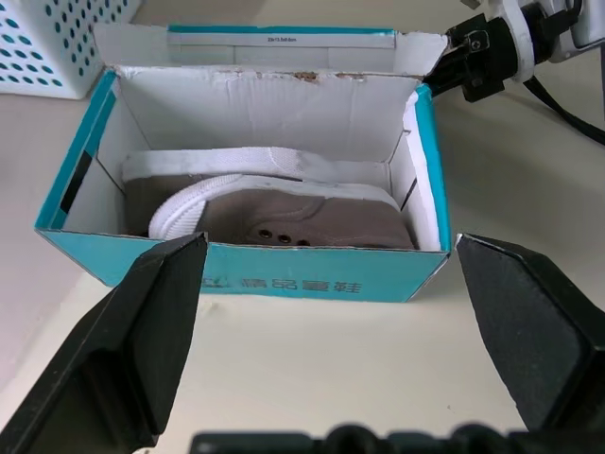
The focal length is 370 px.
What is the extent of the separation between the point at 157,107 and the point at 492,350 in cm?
26.4

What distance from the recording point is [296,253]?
0.651 feet

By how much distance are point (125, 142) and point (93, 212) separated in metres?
0.065

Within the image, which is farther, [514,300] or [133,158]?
[133,158]

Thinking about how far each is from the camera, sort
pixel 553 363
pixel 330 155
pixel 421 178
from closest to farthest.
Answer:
1. pixel 553 363
2. pixel 421 178
3. pixel 330 155

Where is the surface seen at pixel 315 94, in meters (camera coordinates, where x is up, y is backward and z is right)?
(0.090, -0.249, 0.009)

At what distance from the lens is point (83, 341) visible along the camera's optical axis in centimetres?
6.1

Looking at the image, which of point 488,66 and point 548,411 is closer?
point 548,411

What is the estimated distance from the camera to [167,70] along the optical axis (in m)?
0.246

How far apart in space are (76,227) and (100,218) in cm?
2.6

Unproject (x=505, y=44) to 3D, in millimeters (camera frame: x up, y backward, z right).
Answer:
(134, -267, 148)

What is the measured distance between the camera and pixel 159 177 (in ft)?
0.816

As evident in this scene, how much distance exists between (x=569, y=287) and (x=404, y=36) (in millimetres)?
272

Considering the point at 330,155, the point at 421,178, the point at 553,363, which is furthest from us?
the point at 330,155

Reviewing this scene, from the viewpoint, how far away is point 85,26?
32.9cm

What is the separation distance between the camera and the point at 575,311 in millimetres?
64

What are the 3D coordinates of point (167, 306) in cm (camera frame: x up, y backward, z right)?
(-1.6, -7.4, -2.7)

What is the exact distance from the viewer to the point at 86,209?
0.221 meters

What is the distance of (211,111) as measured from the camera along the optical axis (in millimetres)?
266

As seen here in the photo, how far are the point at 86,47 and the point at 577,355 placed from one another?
0.414 m

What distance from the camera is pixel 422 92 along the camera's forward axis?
0.233m

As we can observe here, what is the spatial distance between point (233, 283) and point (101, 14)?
0.964 feet

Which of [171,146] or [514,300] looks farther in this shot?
[171,146]
